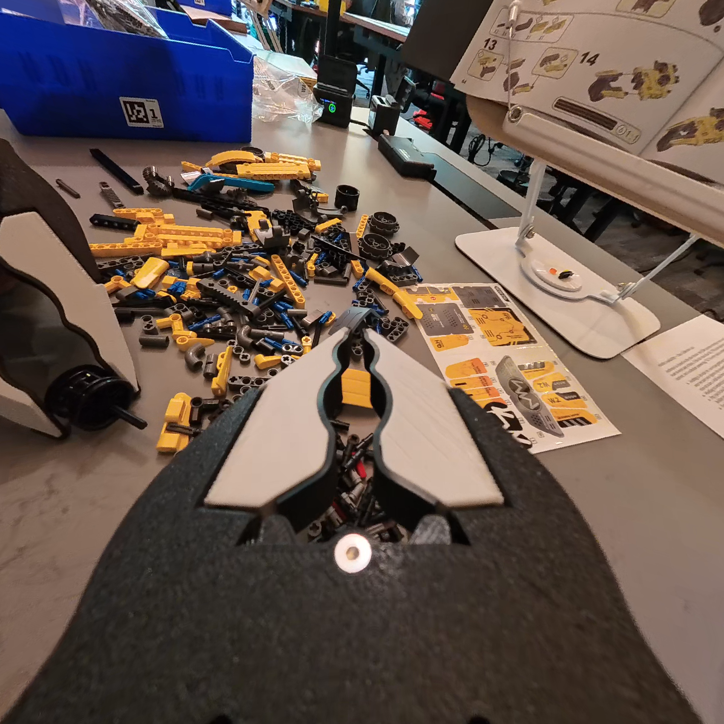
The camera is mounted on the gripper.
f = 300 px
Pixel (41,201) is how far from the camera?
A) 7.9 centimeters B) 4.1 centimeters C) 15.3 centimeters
C
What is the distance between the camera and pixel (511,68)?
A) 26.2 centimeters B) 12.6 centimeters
A
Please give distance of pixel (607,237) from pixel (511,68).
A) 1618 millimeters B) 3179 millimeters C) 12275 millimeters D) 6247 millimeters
B
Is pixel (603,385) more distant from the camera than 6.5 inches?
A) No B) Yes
B
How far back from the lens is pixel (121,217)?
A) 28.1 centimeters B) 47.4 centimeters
A
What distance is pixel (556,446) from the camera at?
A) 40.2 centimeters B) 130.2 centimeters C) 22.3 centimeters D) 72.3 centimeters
C
